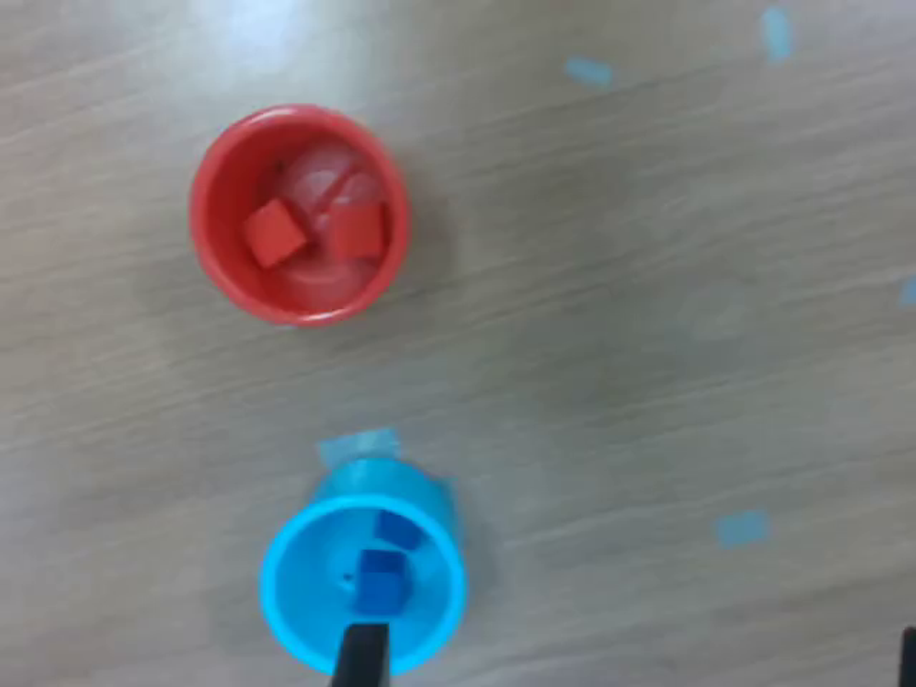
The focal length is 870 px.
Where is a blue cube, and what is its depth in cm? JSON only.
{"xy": [382, 580], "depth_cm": 47.3}
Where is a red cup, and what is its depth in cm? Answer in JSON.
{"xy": [307, 156], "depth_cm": 44.0}
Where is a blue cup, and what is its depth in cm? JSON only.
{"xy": [309, 571], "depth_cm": 48.1}
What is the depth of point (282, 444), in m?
0.488
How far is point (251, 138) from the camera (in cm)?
37.8
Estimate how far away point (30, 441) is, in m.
0.488
